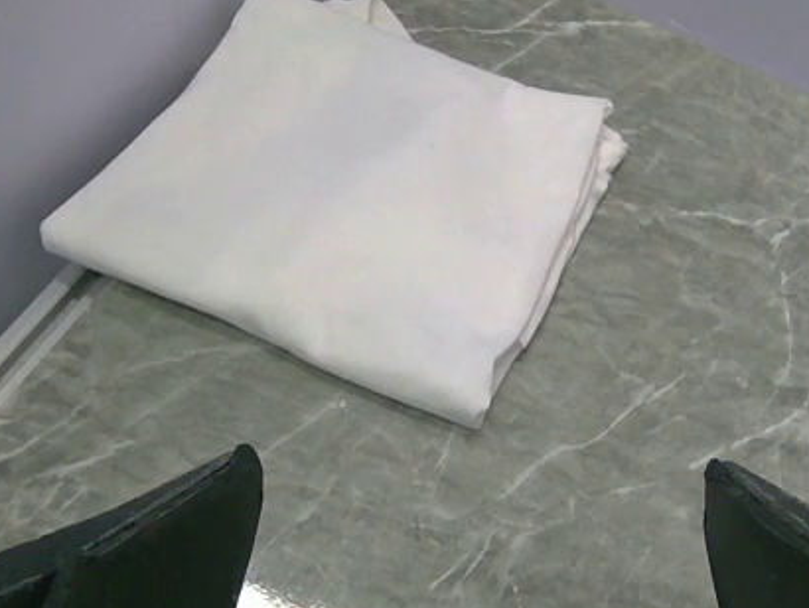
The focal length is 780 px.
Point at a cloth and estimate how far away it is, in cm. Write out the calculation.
Position in the image: (369, 200)
Opposite edges: (172, 106), (558, 278)
Size in the image = √((558 - 172)² + (278 - 106)²) = 423 px
Actual size ≈ 23.5 cm
Depth = focal length · actual size / size in the image = 780 · 23.5 / 423 = 43.3 cm
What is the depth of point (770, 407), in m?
0.432
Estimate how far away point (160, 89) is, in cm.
44.4
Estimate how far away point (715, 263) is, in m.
0.475
